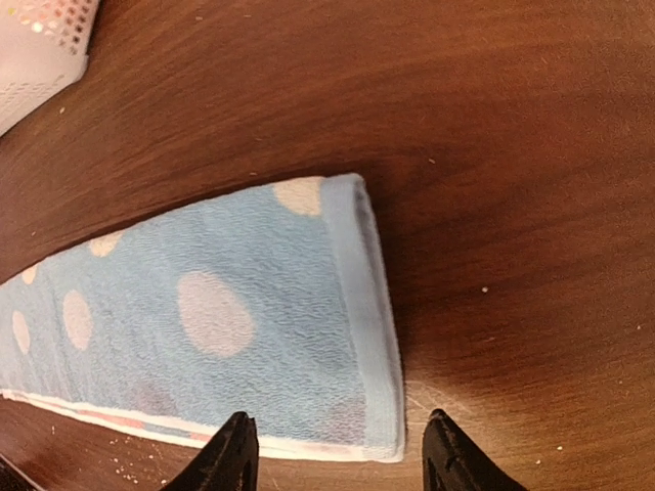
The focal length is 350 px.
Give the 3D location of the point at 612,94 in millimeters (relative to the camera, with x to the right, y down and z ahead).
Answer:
(122, -65, 107)

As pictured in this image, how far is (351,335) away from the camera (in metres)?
0.134

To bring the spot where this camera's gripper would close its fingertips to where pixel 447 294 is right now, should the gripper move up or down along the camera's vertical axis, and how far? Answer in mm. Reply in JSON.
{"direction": "up", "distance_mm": 34}

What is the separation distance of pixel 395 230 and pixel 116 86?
0.705ft

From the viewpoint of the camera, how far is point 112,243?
0.179 m

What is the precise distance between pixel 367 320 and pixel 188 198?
11.1 cm

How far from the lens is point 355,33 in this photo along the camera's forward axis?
5.61 inches

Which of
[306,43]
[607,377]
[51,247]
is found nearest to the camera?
[607,377]

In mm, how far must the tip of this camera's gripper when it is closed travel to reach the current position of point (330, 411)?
49

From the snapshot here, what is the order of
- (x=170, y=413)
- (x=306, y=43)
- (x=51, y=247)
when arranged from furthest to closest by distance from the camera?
1. (x=51, y=247)
2. (x=170, y=413)
3. (x=306, y=43)

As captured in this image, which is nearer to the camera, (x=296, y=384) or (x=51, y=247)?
(x=296, y=384)

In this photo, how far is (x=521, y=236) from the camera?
122mm

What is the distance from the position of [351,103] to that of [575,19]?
0.118 metres

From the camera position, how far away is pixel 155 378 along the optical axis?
6.83 inches

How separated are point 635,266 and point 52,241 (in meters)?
0.373

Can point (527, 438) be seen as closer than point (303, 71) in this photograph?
Yes

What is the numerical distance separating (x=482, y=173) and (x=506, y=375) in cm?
8.3

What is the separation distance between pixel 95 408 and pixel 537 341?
0.282m

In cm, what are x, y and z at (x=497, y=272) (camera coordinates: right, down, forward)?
(6.5, 1.1, 12.5)

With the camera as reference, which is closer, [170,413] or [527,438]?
[527,438]

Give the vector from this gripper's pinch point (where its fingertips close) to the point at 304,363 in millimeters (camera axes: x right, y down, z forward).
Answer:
(-14, -4, 49)

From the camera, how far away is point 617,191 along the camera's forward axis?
108 mm

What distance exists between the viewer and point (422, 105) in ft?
0.440

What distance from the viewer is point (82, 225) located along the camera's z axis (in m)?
0.204

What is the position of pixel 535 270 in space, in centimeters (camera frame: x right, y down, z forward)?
(8.0, 1.1, 12.1)

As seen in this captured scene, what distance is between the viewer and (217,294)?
15.5cm

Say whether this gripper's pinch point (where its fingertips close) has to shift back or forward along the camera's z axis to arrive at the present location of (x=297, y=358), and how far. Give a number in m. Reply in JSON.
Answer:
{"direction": "forward", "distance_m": 0.050}
